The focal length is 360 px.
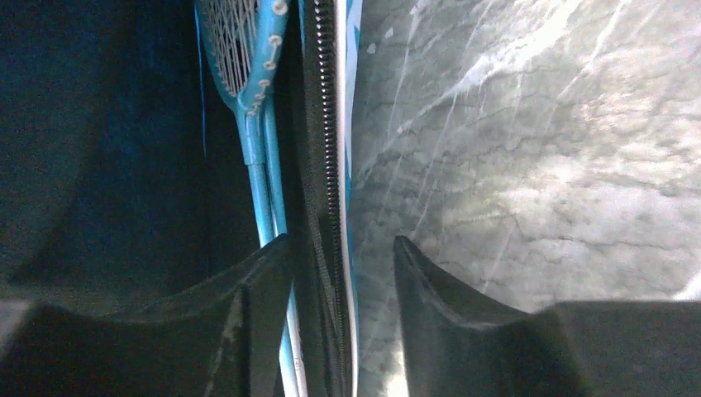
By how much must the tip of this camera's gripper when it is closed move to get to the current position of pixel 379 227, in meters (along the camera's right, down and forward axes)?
(0.016, -0.005, 0.014)

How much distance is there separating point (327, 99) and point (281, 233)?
63 mm

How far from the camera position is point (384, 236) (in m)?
0.161

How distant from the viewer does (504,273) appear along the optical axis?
121 millimetres

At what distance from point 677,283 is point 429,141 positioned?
81mm

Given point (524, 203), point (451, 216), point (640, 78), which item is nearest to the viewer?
point (640, 78)

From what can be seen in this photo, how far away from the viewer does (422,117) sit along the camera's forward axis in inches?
5.29

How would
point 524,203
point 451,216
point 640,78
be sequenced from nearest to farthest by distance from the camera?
point 640,78 → point 524,203 → point 451,216

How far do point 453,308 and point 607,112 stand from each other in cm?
6.6

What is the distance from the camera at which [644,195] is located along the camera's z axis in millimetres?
89

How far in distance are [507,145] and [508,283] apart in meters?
0.046

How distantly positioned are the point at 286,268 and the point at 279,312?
17mm

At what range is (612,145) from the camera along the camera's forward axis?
92 millimetres

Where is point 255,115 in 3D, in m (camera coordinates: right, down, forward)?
(-0.039, -0.031, 0.137)

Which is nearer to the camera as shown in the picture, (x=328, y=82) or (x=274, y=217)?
(x=328, y=82)

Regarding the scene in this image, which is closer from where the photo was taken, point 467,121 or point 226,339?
point 226,339

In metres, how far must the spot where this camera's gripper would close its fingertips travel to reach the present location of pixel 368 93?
0.064

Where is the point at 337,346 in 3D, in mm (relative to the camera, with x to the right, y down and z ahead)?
(-8, 61, 147)

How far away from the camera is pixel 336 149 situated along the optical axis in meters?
0.106

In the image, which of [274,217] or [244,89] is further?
[274,217]

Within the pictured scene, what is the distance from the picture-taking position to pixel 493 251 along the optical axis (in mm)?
123

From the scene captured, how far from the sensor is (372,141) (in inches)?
6.17

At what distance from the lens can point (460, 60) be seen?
0.119 metres

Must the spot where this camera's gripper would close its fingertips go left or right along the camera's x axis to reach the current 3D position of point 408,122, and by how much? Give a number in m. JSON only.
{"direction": "right", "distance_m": 0.026}

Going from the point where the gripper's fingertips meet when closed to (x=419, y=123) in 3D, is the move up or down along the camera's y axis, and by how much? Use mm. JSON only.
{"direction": "up", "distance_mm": 46}

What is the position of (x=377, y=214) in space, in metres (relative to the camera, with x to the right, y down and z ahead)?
(0.009, 0.008, 0.162)
